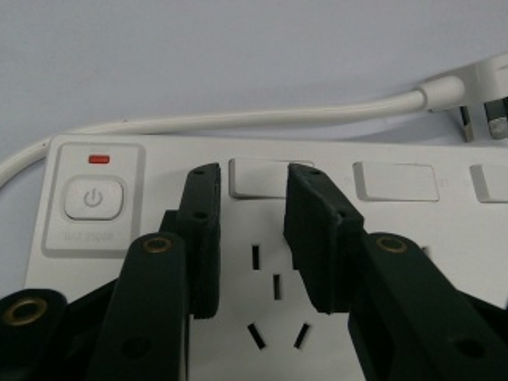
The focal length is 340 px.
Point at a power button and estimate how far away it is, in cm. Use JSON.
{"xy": [92, 197], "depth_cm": 10.9}
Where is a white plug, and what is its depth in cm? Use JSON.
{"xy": [504, 75], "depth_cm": 13.0}
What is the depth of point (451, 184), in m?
0.123
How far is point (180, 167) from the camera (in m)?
0.118
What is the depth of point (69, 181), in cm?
11.1
